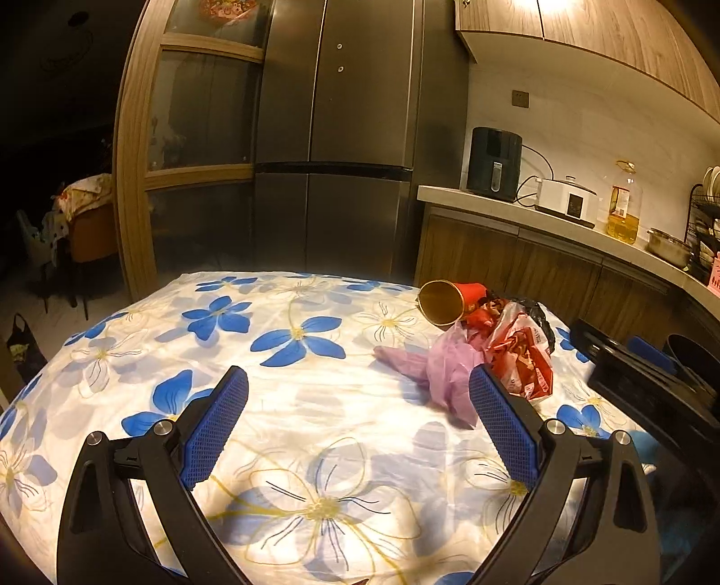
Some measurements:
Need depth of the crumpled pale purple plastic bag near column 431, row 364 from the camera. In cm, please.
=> 21.6
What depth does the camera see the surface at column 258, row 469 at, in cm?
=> 14.5
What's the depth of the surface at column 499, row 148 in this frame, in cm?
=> 91.3
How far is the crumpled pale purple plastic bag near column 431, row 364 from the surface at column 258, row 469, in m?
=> 0.153
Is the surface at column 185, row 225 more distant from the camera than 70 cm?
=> Yes
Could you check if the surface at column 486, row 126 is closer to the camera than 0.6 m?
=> No
